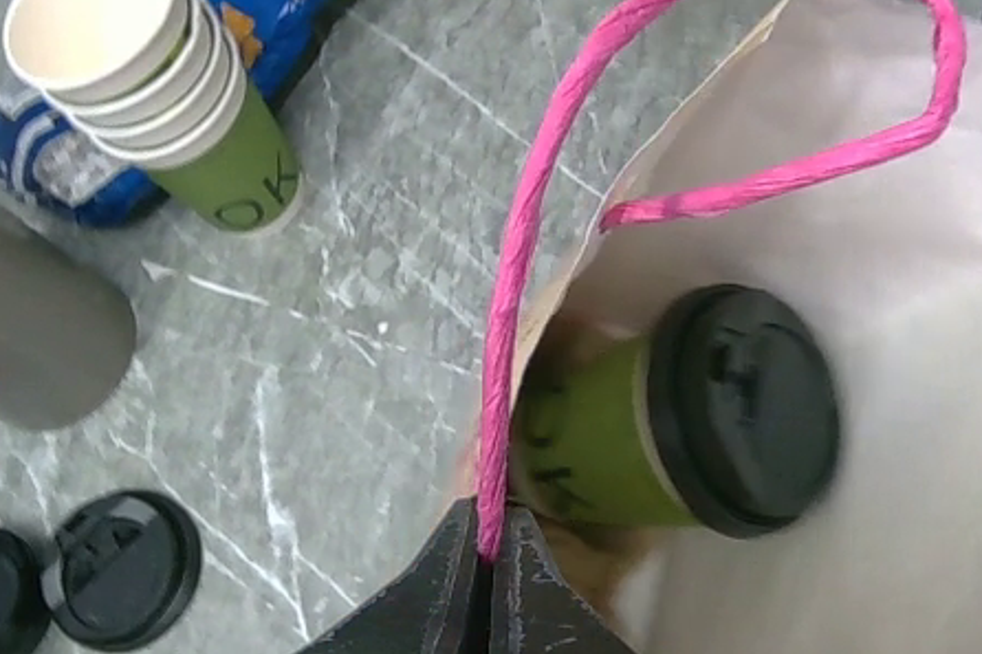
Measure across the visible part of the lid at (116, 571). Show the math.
Physical size ≈ 8.4 cm
Edge pixels: (47, 571), (199, 571)
Apparent size = 199 − 47 = 152 px
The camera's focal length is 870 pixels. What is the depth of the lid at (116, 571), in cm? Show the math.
Depth = focal length × physical size ÷ apparent size = 870 × 8.4 ÷ 152 = 48.1 cm
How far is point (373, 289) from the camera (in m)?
0.504
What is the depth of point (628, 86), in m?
0.514
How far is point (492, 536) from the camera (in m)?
0.126
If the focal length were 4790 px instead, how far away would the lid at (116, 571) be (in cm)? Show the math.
Depth = focal length × physical size ÷ apparent size = 4790 × 8.4 ÷ 152 = 264.7 cm
